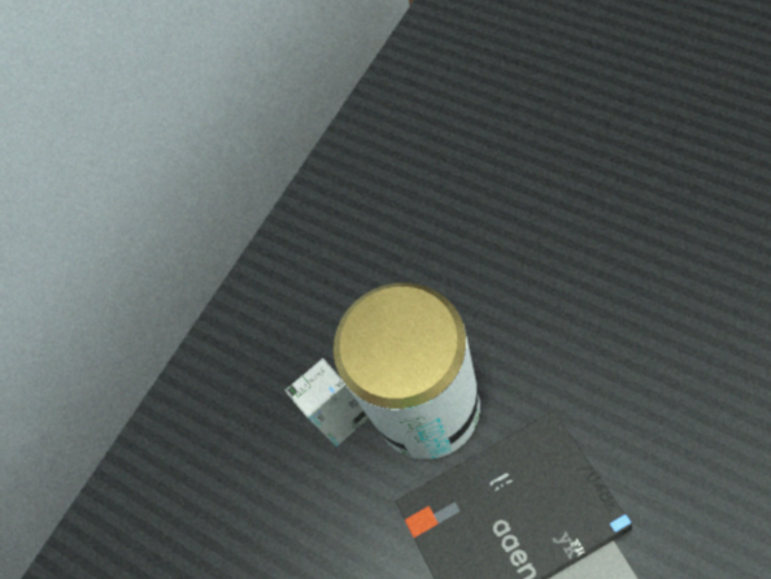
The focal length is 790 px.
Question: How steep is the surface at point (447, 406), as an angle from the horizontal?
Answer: roughly 90 deg

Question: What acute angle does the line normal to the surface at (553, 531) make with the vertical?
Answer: roughly 11 deg

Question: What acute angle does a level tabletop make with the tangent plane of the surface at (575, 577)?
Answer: roughly 0 deg

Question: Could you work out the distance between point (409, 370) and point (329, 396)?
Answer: roughly 72 mm

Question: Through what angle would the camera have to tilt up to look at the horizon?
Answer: roughly 64 deg

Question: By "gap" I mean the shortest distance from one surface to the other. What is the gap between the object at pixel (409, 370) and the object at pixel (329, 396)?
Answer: roughly 4 mm

